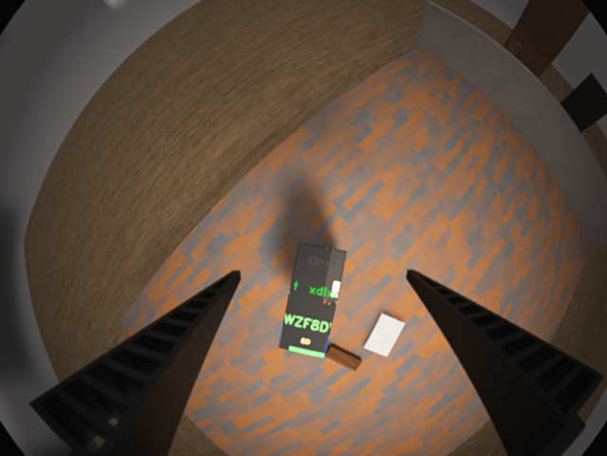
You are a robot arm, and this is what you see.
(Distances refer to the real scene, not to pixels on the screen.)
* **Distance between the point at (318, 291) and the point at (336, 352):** 9.9 in
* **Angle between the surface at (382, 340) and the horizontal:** 0°
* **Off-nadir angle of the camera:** 12°
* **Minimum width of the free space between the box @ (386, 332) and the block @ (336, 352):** 1.0 in
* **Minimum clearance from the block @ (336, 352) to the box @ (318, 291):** 2.6 in
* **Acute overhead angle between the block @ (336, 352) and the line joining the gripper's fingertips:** 29°
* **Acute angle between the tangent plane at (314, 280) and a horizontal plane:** 0°
